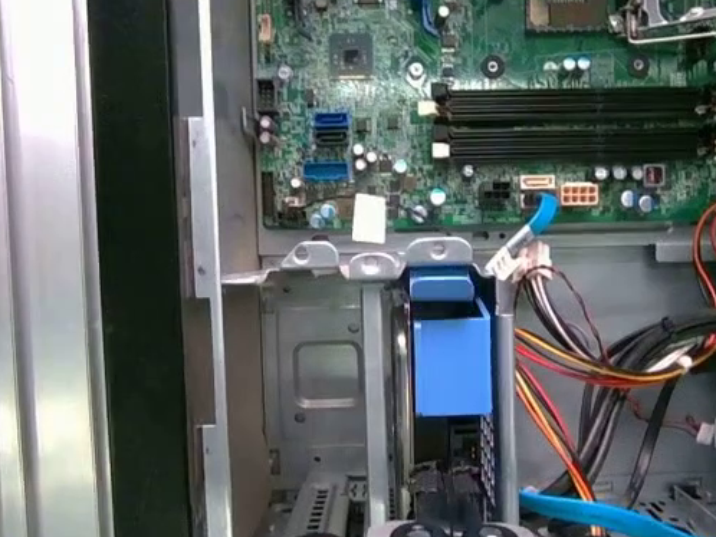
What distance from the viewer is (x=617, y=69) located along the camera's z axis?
28.5cm

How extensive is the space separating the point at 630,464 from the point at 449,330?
214 millimetres

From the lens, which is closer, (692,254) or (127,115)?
(127,115)

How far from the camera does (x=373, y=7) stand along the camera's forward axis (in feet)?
0.96

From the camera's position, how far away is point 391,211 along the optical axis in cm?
29.3

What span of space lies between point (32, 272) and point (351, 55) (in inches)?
8.19

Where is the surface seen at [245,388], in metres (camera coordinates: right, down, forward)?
(-0.052, 0.056, 0.268)

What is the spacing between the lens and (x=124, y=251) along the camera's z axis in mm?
140

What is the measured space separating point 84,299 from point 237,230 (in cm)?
11.5

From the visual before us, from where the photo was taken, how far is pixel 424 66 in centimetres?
29.1

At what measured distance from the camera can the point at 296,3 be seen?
28.6 centimetres

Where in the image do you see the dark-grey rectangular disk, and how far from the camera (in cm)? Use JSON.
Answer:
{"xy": [447, 435], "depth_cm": 15.8}

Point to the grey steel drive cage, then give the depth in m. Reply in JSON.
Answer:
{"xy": [315, 376], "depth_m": 0.313}

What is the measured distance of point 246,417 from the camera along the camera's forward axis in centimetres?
26.7

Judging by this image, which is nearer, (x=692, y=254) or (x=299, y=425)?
(x=692, y=254)

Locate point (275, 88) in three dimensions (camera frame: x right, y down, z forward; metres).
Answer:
(-0.041, -0.089, 0.287)

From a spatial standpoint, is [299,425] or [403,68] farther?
[299,425]

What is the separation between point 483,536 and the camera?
0.12 meters

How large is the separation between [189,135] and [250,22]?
176 millimetres
